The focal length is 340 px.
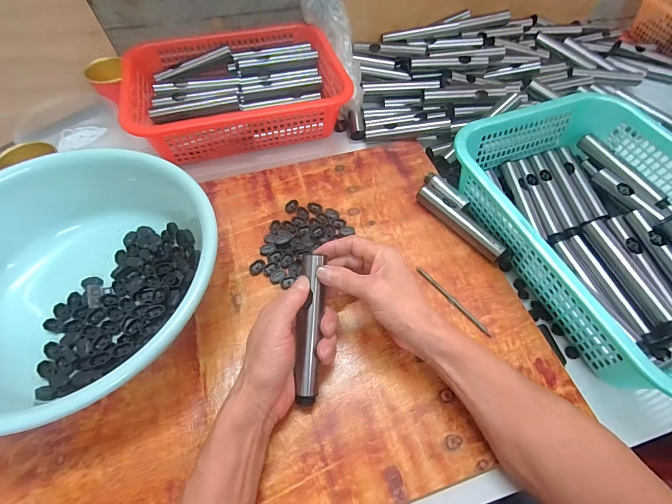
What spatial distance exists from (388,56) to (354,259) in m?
0.47

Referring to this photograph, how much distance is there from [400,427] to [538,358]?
0.18m

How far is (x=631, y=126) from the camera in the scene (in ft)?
1.63

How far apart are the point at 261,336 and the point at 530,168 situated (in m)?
0.48

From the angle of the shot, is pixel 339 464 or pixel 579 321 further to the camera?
pixel 579 321

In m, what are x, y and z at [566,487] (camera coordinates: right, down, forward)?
(0.191, 0.195, 0.283)

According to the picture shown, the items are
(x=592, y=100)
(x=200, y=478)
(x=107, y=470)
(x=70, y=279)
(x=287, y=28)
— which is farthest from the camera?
(x=287, y=28)

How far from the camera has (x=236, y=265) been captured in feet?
1.45

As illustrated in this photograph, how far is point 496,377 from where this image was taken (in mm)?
312

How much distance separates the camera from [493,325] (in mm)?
409

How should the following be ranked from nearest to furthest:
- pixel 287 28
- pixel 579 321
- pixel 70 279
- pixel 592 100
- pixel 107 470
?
pixel 107 470
pixel 579 321
pixel 70 279
pixel 592 100
pixel 287 28

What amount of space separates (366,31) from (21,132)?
1.936 ft

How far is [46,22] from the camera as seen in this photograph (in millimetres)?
507

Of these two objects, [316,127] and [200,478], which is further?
[316,127]

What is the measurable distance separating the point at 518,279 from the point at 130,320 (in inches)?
18.88

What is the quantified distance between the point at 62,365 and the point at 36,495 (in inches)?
4.52

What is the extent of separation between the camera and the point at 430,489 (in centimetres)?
32.2

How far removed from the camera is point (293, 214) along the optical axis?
0.49 m

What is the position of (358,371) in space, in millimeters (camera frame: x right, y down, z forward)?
(25, 132, 378)

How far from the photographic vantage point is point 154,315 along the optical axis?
38.3cm

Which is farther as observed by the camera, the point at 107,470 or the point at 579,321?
the point at 579,321

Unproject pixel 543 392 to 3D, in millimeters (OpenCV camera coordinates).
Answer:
(188, 127, 309)

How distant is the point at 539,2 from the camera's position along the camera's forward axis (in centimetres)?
70.8
